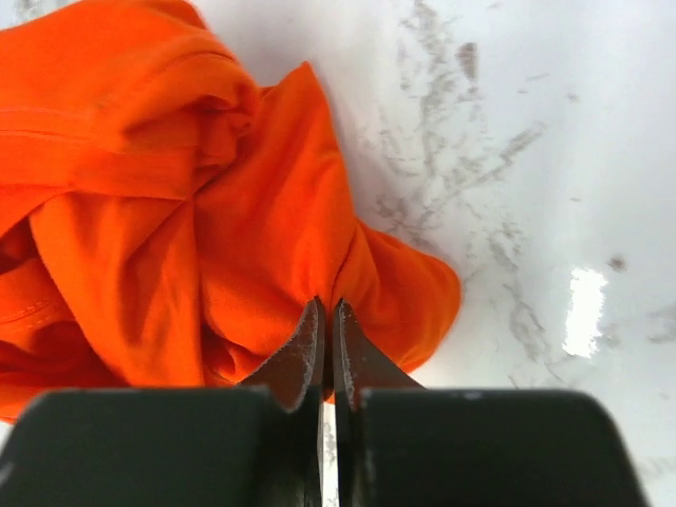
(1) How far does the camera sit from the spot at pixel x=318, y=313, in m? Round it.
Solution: 0.13 m.
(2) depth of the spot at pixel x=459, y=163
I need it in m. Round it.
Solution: 0.17 m.
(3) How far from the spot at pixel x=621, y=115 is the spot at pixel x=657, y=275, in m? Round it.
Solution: 0.06 m.
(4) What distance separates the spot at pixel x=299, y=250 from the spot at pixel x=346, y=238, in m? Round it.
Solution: 0.02 m.
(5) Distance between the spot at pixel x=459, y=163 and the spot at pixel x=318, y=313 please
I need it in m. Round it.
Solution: 0.09 m.
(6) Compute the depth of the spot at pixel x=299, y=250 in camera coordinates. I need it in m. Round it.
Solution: 0.16 m.
